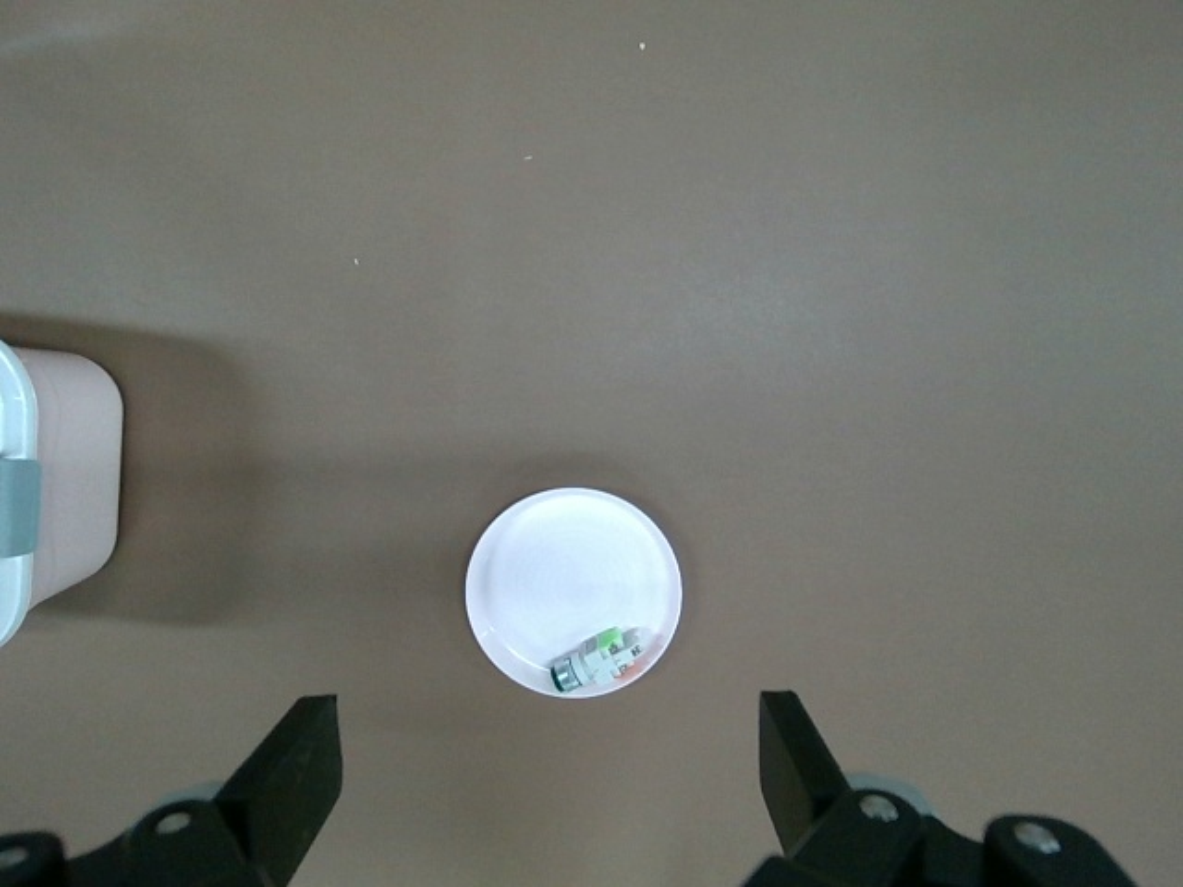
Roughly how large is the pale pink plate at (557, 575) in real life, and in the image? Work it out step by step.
Actual size: about 18.5 cm
Edges: (472, 626), (676, 559)
Apparent size = sqrt((676 - 472)^2 + (626 - 559)^2) = 215 px
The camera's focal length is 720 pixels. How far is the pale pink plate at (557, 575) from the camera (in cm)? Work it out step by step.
Distance = focal length * actual size / apparent size = 720 * 18.5 / 215 = 62.0 cm
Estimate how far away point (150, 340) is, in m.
0.606
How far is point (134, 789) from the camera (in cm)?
64.5
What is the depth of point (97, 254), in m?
0.599
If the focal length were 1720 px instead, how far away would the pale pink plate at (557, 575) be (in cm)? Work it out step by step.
Distance = focal length * actual size / apparent size = 1720 * 18.5 / 215 = 148.0 cm
